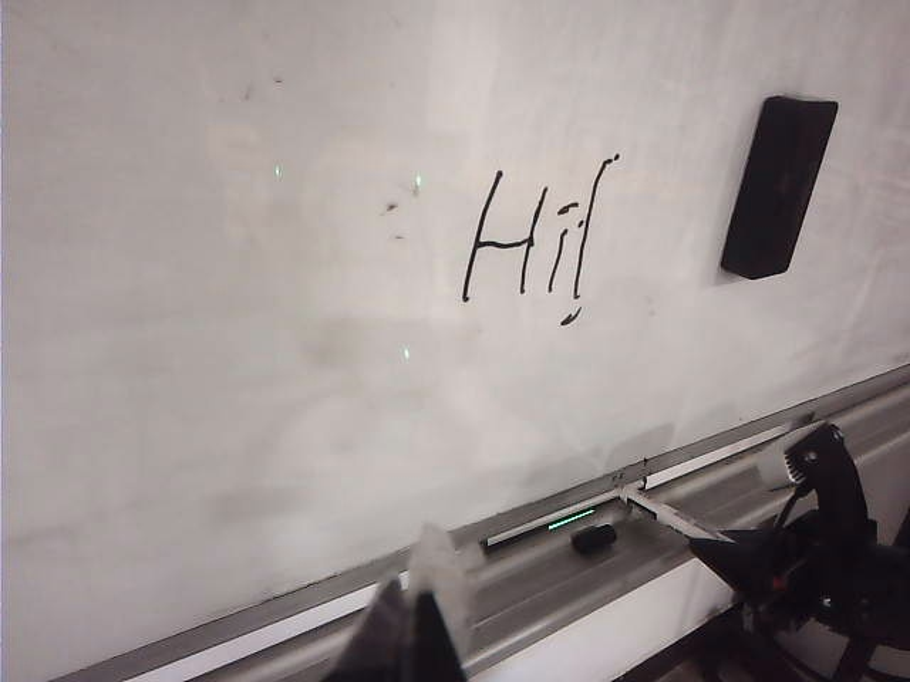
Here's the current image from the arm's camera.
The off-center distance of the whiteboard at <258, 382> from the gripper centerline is 9 cm left.
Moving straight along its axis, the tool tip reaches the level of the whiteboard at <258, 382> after 20 cm.
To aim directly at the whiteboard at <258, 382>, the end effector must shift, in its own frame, down.
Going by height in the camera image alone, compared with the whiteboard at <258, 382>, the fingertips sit lower.
